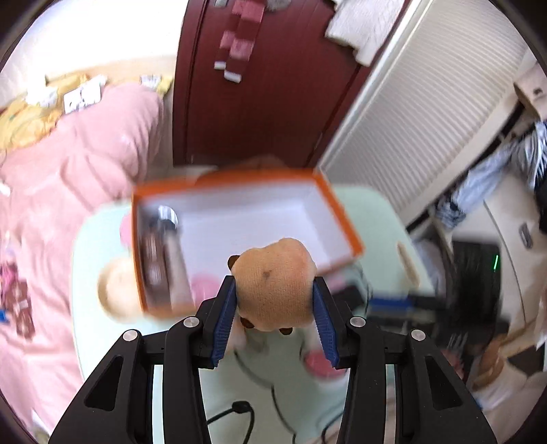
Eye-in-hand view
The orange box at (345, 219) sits 26.6 centimetres from the camera.
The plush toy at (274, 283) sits 11.8 centimetres from the camera.
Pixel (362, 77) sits 71.2 centimetres from the camera.
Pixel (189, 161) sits 104.2 centimetres from the camera.
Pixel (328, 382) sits 20.7 centimetres from the camera.
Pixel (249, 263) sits 12.7 centimetres from the camera.
